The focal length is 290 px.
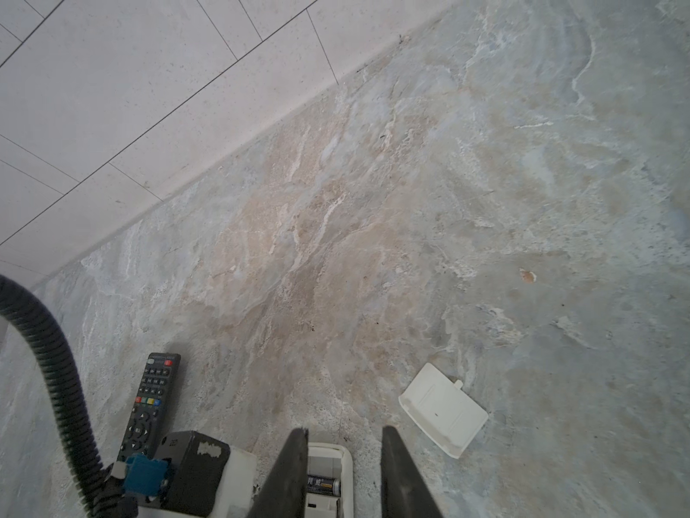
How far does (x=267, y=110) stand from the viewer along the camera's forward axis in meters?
0.42

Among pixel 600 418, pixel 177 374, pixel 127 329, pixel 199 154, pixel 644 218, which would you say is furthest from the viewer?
pixel 199 154

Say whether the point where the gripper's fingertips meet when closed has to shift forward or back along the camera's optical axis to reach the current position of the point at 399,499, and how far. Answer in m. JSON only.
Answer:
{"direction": "back", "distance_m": 0.030}

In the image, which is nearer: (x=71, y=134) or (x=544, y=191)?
(x=544, y=191)

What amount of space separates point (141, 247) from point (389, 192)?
378 mm

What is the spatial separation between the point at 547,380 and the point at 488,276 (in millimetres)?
74

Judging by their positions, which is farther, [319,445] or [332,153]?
[332,153]

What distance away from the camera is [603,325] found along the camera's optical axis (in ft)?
0.60

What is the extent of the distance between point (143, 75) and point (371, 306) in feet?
1.23

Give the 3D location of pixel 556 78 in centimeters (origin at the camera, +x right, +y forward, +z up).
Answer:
(18.2, 26.7, 14.4)

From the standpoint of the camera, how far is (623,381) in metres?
0.17

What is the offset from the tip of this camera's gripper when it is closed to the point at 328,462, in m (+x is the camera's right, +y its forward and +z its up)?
(-0.008, 0.113, -0.083)

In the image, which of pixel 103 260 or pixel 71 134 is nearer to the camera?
pixel 71 134

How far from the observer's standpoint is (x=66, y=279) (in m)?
0.48

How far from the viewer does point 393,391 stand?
0.21 meters

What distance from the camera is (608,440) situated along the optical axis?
161 mm

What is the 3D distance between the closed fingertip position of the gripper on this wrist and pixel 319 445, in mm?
147

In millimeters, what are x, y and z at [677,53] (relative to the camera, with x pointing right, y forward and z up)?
(246, 235, 142)

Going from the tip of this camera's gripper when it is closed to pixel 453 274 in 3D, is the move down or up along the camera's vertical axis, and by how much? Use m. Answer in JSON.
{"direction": "up", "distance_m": 0.044}

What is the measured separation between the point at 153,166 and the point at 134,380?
29.0 centimetres

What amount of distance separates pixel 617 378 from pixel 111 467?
271 millimetres

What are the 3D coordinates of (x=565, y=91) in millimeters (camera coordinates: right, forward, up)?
(184, 258, 130)

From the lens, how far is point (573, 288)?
198 millimetres

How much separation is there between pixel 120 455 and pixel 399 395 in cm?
28.2

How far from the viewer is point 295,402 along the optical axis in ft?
0.79

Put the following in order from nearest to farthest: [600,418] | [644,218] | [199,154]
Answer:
1. [600,418]
2. [644,218]
3. [199,154]

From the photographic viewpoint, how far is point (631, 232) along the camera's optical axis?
0.20 metres
